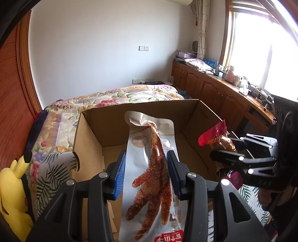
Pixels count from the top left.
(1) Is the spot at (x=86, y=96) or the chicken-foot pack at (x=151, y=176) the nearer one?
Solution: chicken-foot pack at (x=151, y=176)
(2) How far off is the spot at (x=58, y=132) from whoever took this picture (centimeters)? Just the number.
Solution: 58.7
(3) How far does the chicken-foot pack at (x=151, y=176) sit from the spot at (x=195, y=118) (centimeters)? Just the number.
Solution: 25.7
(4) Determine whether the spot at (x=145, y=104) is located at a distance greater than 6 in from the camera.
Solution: yes
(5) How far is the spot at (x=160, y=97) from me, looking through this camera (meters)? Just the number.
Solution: 1.093
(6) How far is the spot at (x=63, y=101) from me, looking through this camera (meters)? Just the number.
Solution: 0.913
